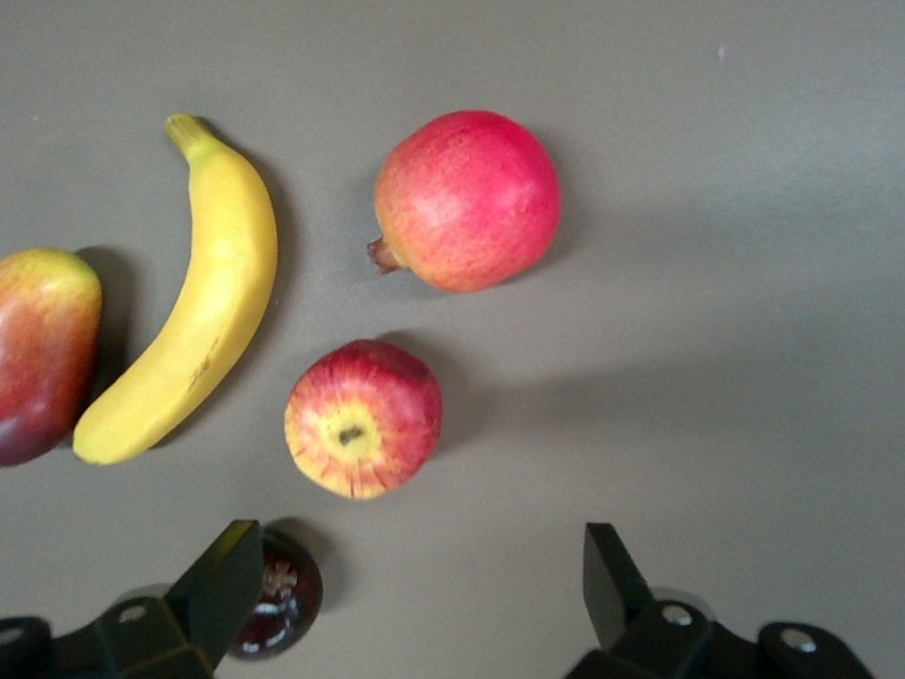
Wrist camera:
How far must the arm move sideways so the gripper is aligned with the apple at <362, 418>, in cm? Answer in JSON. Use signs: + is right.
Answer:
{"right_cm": -3}
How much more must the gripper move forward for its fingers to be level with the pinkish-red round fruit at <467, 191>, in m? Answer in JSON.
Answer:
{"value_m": 0.05}
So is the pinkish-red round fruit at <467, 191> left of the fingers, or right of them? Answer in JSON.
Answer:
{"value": "right"}
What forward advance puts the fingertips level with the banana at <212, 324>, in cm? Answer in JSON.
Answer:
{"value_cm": 10}
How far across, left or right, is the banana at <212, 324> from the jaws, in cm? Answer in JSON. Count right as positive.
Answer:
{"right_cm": -11}
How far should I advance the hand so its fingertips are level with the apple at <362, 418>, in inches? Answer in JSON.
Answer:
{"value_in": 3}
